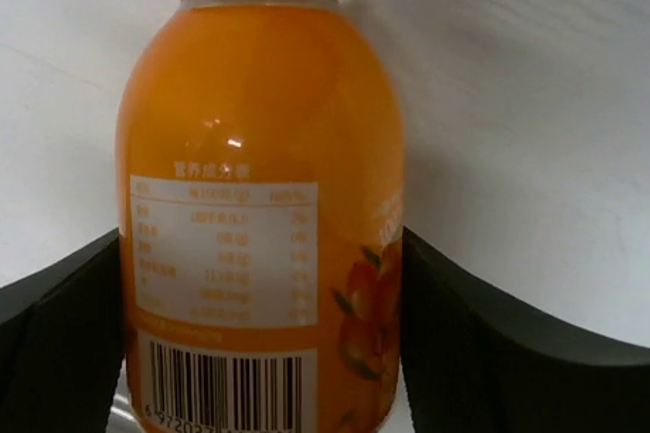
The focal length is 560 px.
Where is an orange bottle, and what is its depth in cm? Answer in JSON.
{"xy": [258, 137], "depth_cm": 9.9}
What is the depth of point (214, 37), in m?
0.105
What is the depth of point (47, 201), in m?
0.183
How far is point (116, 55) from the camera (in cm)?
15.8
